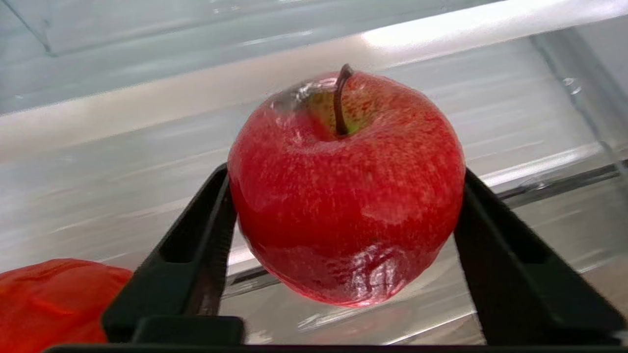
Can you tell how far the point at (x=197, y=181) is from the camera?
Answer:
0.245 m
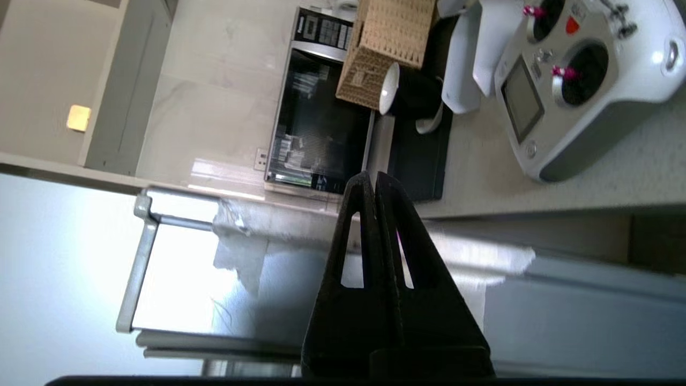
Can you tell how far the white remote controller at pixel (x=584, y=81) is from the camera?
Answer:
0.305 m
